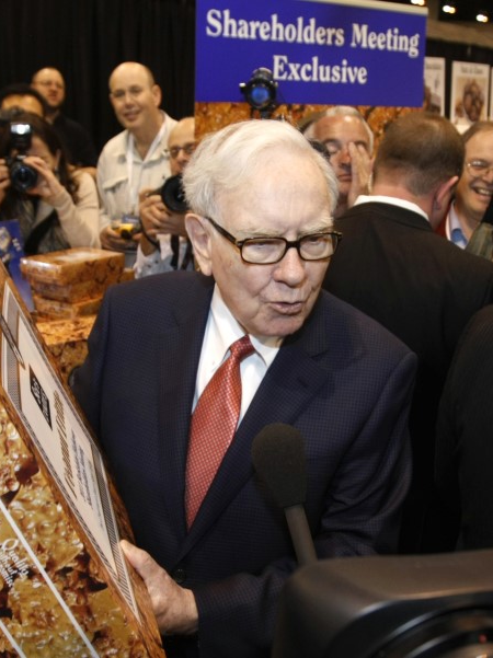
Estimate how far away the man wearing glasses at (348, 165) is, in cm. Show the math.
Opposite edges: (328, 107), (363, 194)
Physical span ≈ 29.8 cm
Span in pixels = sqrt((363 - 328)^2 + (194 - 107)^2) = 94 px
Focal length ≈ 770 px
Depth = focal length * physical span / span in pixels = 770 * 29.8 / 94 = 244.1 cm
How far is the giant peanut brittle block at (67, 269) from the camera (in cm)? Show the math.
Opposite edges: (20, 267), (125, 268)
Physical span ≈ 28.6 cm
Span in pixels = sqrt((125 - 20)^2 + (268 - 267)^2) = 105 px
Depth = focal length * physical span / span in pixels = 770 * 28.6 / 105 = 209.7 cm
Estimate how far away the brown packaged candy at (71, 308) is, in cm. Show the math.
Opposite edges: (35, 307), (99, 308)
Physical span ≈ 17.1 cm
Span in pixels = sqrt((99 - 35)^2 + (308 - 307)^2) = 64 px
Depth = focal length * physical span / span in pixels = 770 * 17.1 / 64 = 205.7 cm
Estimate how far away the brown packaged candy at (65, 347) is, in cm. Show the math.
Opposite edges: (65, 318), (65, 380)
Physical span ≈ 15.0 cm
Span in pixels = 380 - 318 = 62 px
Depth = focal length * physical span / span in pixels = 770 * 15.0 / 62 = 186.3 cm
